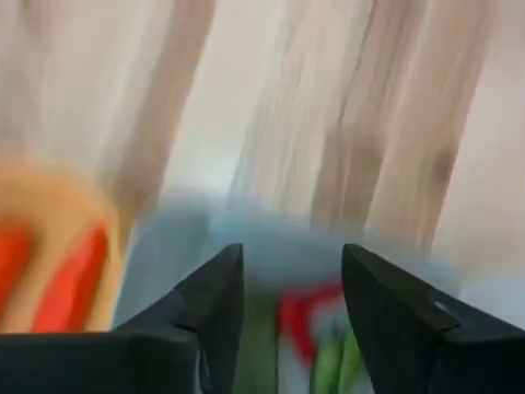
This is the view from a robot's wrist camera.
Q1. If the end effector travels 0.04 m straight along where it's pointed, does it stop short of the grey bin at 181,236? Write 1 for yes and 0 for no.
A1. 1

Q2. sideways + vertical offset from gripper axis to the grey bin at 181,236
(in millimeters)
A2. Left 61 mm, down 42 mm

